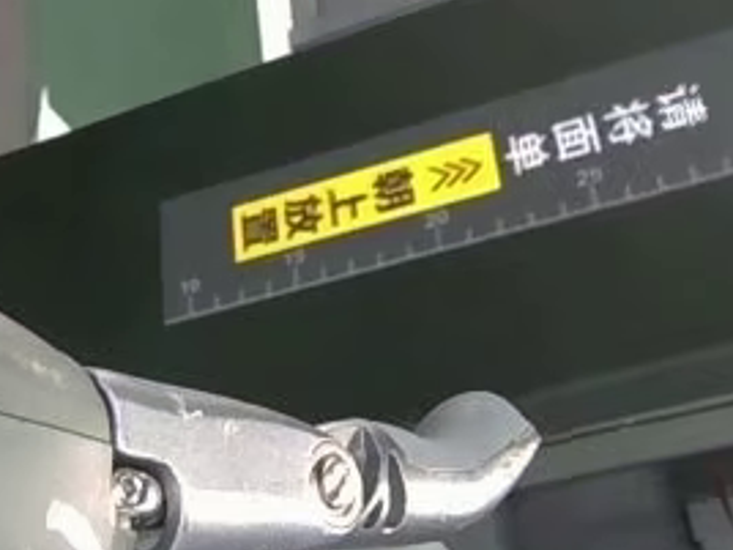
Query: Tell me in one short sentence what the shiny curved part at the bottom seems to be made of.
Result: It seems to be made of polished metal.
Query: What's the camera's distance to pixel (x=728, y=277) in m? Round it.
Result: I'd say 0.30 m.
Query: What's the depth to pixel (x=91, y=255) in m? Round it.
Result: That's 0.37 m.
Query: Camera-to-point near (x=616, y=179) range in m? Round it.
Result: Roughly 0.32 m from the viewpoint.
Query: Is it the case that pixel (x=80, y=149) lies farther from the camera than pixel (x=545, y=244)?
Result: yes
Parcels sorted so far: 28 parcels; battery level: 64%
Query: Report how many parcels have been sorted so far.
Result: 28 parcels
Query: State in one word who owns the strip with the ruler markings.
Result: Unknown
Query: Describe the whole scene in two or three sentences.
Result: A shiny metallic gripper part reaches in from the lower left in front of a dark surface. Behind it is a dark grey strip with ruler markings, white Chinese characters and a yellow label with black characters and arrows. Part of a green area shows at the upper left.
